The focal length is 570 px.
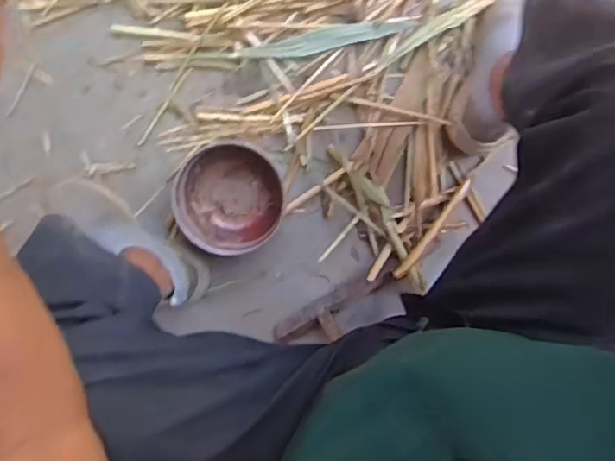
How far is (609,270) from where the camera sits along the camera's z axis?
1.467 feet

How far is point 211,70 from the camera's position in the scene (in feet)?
2.725

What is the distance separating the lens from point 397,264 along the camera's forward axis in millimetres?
885

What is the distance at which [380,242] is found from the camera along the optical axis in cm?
89.1

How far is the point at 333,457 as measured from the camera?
14.69 inches

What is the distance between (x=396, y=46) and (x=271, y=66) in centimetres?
18.9

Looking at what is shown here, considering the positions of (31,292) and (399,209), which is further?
(399,209)

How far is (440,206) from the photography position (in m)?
0.897

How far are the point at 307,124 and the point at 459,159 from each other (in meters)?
0.245

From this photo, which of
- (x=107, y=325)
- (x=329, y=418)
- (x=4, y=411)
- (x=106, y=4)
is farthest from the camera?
(x=106, y=4)

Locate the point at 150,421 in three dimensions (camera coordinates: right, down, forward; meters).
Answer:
(-0.125, 0.153, 0.456)

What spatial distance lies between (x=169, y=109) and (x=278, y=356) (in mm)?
464

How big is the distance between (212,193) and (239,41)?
0.232 meters

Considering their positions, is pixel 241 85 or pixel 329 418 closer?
pixel 329 418

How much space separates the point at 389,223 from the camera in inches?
34.16

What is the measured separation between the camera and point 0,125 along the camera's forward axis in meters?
0.868

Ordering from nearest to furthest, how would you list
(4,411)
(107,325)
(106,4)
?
(4,411) < (107,325) < (106,4)

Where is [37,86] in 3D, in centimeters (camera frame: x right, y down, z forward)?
(-40.1, -21.4, 82.5)

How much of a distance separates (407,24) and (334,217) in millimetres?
305

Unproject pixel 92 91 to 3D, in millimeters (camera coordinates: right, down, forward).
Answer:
(-324, -210, 841)

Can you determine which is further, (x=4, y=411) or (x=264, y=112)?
(x=264, y=112)

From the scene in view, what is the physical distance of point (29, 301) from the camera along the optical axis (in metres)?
0.377

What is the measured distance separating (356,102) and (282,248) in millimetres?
256
